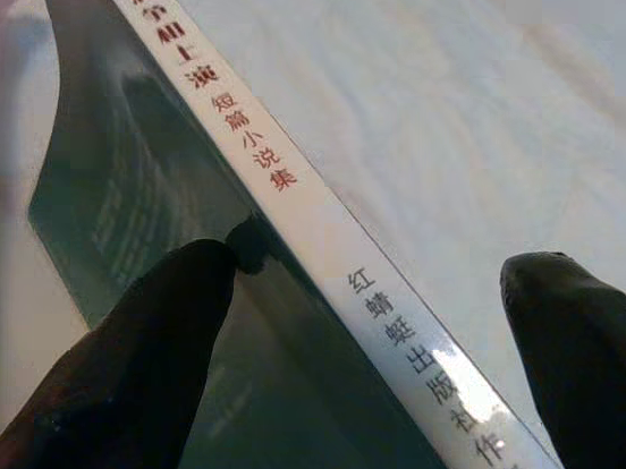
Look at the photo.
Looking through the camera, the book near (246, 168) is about 8.8 centimetres away.
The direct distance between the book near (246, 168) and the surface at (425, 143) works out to 22.3 centimetres.
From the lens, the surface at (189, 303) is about 8.4 centimetres away.
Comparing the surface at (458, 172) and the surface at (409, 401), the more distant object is the surface at (458, 172).
